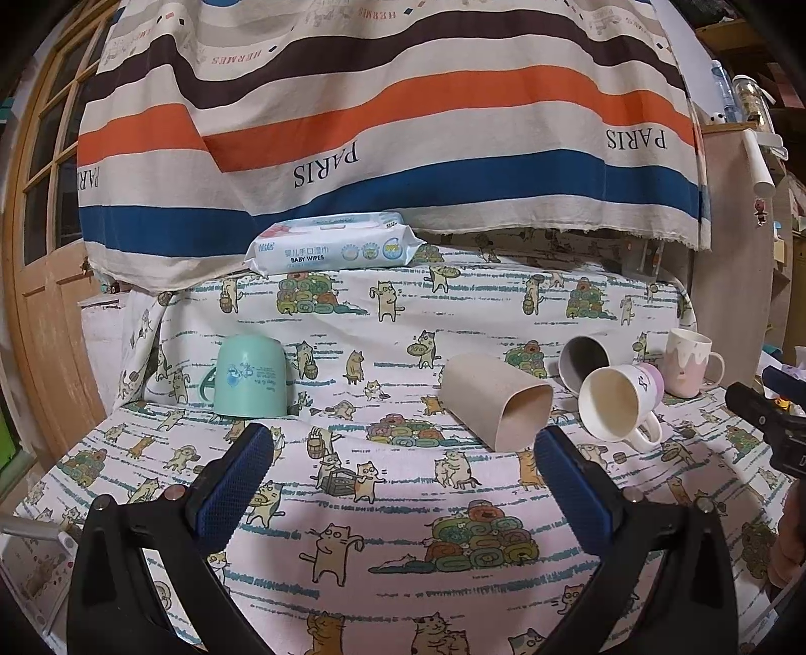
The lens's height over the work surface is 18.5 cm.
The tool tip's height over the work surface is 11.1 cm.
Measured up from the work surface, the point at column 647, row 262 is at 18.0 cm.
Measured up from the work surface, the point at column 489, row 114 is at 37.3 cm.
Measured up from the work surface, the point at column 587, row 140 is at 34.7 cm.
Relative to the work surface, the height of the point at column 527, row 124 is 36.2 cm.
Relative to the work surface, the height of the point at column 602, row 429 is 0.0 cm.
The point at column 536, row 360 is 1.8 cm above the work surface.
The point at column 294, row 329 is 7.9 cm above the work surface.
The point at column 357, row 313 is 9.6 cm above the work surface.
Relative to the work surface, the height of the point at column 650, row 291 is 13.1 cm.
